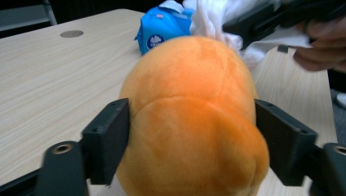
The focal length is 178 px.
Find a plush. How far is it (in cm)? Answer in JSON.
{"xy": [192, 118], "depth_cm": 7.2}
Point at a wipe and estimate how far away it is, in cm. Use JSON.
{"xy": [212, 15], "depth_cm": 12.1}
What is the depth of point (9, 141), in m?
0.18
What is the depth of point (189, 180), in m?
0.07
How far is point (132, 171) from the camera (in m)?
0.08
